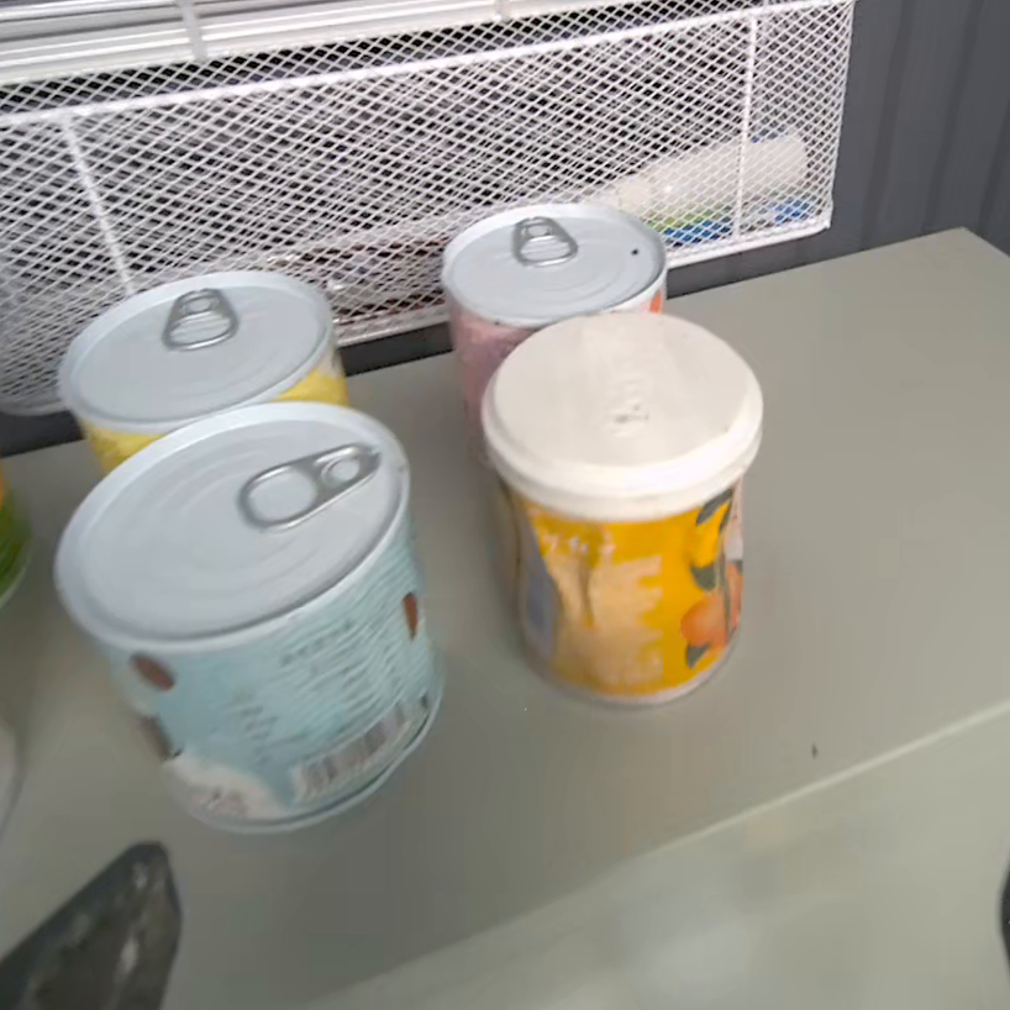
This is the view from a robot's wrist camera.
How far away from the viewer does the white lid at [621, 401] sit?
19.0 cm, roughly.
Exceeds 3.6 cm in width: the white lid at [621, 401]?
Yes.
